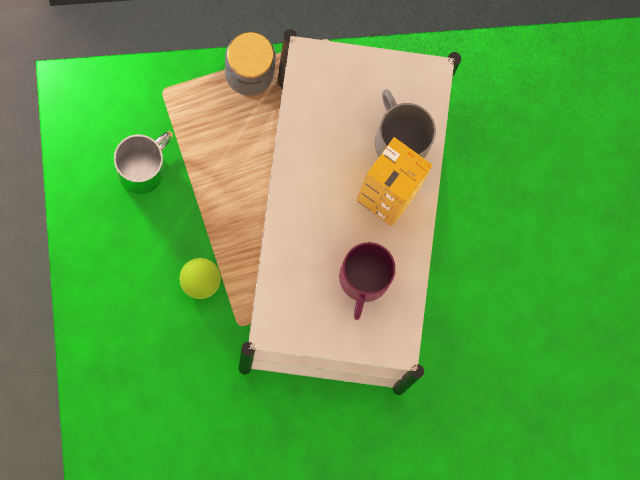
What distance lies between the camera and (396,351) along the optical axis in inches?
121.80

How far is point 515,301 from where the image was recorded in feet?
11.251

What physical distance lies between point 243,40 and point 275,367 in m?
0.562

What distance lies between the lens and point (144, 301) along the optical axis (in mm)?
3393

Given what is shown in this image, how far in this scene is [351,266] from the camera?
310.8 centimetres

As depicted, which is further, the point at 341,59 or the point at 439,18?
the point at 439,18

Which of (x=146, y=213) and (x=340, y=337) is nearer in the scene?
(x=340, y=337)

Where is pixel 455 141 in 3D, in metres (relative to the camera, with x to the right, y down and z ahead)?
(0.239, -0.174, 3.471)

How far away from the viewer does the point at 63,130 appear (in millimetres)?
3435

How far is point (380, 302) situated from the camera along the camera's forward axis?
122.26 inches

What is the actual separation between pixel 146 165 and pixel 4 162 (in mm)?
803

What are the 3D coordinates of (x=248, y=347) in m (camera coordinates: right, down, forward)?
(-0.112, 0.169, 3.082)

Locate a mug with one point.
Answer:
[141,162]

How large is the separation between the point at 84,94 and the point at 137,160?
0.151 m

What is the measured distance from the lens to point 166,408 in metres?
3.365

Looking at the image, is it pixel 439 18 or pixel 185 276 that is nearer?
pixel 185 276

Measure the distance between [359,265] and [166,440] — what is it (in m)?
0.507

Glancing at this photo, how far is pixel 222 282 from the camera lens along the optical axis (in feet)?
11.175

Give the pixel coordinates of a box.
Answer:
[393,181]
